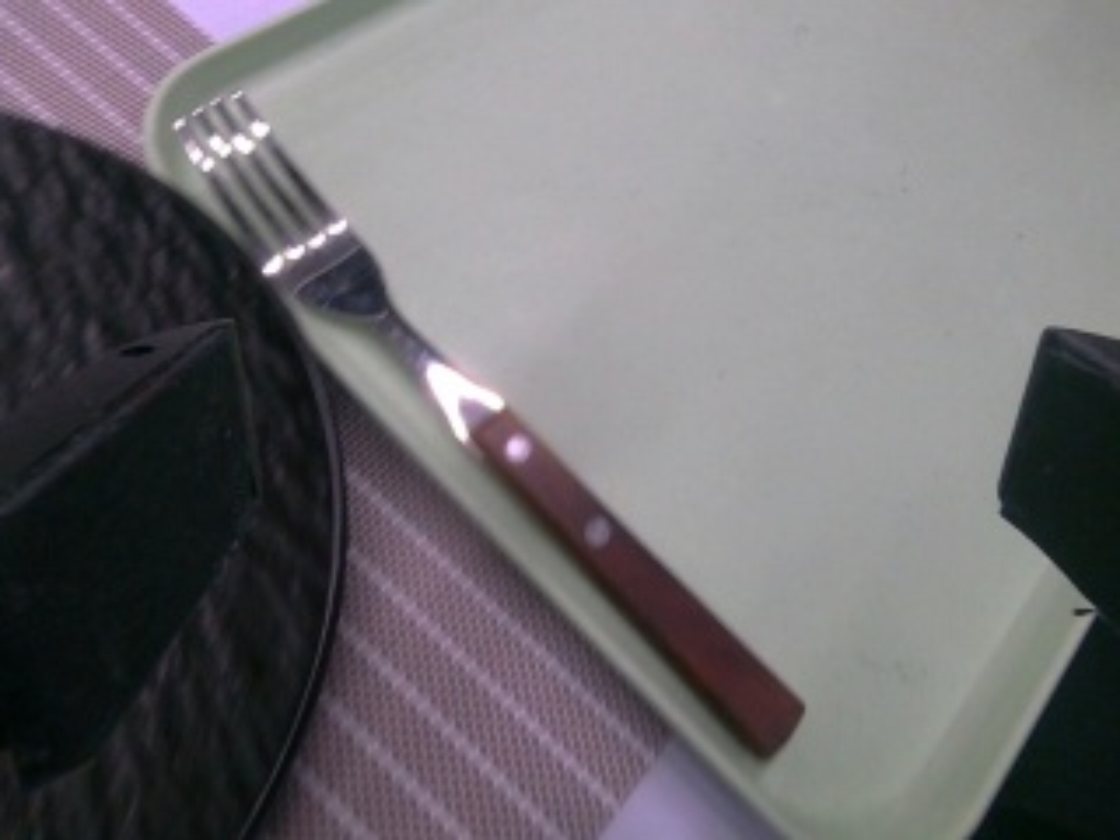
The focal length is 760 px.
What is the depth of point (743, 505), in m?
0.195
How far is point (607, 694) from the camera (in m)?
0.173
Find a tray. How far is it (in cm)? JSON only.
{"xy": [740, 218], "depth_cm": 23.2}
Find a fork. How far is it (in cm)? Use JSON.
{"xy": [316, 264], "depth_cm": 19.8}
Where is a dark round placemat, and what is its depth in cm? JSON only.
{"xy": [22, 253], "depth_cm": 17.2}
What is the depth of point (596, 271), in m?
0.215
